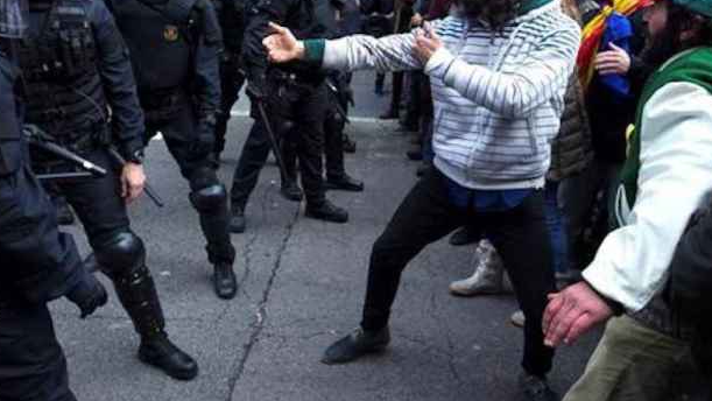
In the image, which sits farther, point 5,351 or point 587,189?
point 587,189

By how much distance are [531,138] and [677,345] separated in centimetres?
101

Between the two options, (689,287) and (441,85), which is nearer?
(689,287)

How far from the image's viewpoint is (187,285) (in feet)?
13.4

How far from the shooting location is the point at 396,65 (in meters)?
2.96

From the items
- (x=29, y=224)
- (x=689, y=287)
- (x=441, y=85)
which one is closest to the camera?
(x=689, y=287)

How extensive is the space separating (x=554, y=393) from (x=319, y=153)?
2.53 metres

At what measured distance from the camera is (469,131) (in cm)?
275

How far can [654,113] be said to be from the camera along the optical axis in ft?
5.93

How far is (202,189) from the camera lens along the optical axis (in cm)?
388

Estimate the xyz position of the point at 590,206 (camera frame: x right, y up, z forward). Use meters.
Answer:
(1.23, -0.03, 3.89)

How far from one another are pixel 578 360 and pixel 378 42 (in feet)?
5.80

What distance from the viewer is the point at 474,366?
340 cm

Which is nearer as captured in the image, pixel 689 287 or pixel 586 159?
pixel 689 287

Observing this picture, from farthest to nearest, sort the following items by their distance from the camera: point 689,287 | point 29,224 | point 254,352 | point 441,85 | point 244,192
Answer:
point 244,192
point 254,352
point 441,85
point 29,224
point 689,287

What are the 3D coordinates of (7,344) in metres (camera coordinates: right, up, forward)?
(-0.91, -0.38, 1.87)

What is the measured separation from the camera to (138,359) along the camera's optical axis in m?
3.28

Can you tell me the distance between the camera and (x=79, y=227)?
4825 mm

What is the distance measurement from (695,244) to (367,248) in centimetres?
338

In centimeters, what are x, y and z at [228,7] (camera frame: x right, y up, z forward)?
(-106, 161, 592)

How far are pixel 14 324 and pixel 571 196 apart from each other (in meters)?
2.90

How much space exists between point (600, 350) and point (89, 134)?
2.23 m

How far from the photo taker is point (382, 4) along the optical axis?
30.2ft
